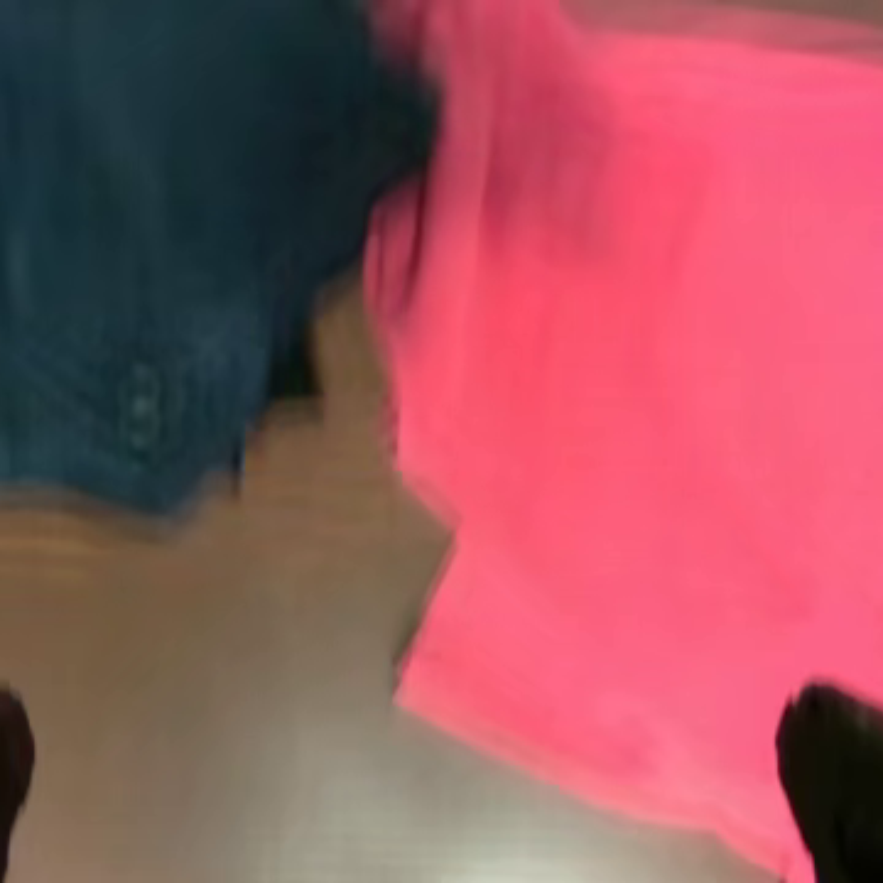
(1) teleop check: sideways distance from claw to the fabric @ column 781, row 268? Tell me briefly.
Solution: My estimate is 189 mm to the right.
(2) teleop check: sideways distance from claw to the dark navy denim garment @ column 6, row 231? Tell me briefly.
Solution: My estimate is 157 mm to the left.
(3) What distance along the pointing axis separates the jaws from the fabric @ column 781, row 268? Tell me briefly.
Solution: The fabric @ column 781, row 268: 330 mm.
